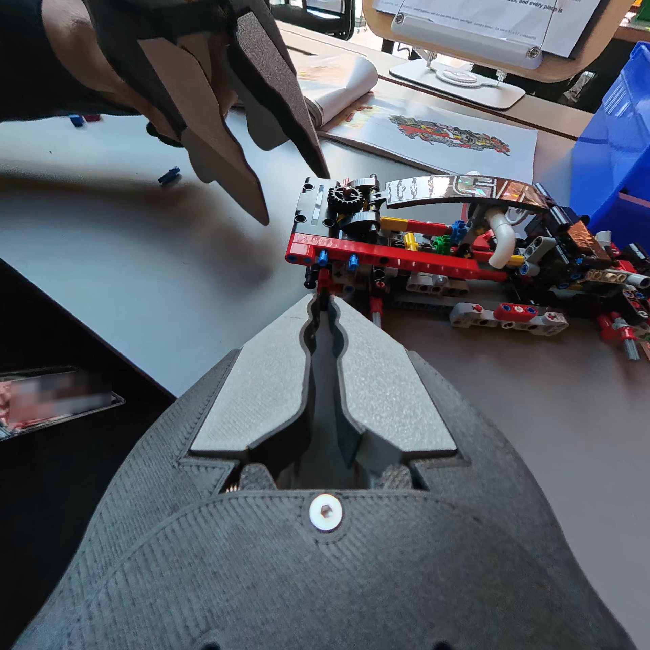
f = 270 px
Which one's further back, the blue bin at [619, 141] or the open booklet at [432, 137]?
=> the open booklet
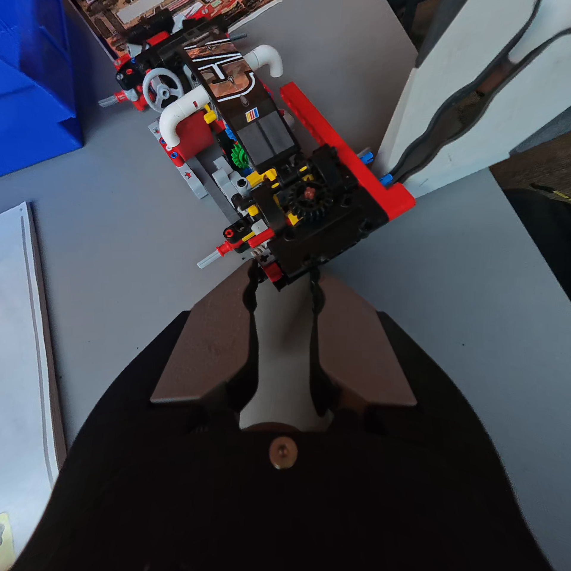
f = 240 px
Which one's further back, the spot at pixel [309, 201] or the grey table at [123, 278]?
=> the grey table at [123, 278]
